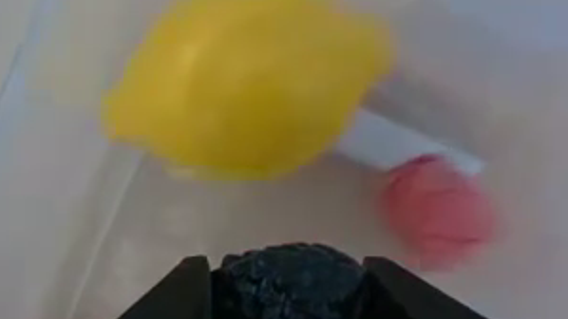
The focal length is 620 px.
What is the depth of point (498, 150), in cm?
15.1
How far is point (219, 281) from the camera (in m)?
0.10
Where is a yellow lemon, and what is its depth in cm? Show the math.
Position in the image: (259, 61)
Endpoints: (157, 21), (336, 137)
Size in the image = √((336 − 157)² + (137 − 21)²) = 213 px
True size ≈ 4.4 cm
Depth = focal length × true size ÷ size in the image = 620 × 4.4 ÷ 213 = 12.8 cm
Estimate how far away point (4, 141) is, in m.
0.16
